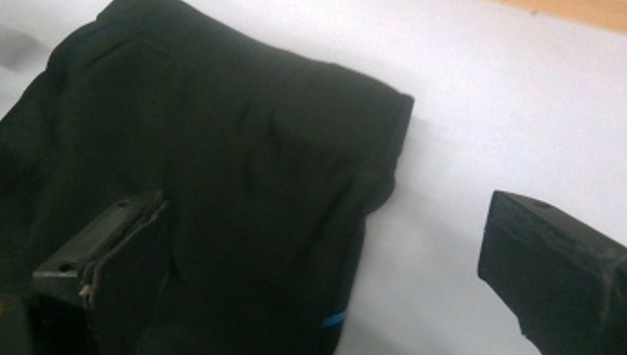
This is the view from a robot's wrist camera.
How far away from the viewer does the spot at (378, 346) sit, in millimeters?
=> It's about 133 millimeters away.
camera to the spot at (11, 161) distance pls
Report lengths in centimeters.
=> Roughly 16.8 centimeters from the viewpoint.
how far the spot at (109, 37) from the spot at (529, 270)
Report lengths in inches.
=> About 8.4 inches apart.
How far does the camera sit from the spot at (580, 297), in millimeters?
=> It's roughly 69 millimeters from the lens.
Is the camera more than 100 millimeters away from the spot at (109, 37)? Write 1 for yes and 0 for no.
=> 1
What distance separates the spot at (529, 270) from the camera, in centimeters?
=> I'd say 8.2 centimeters.
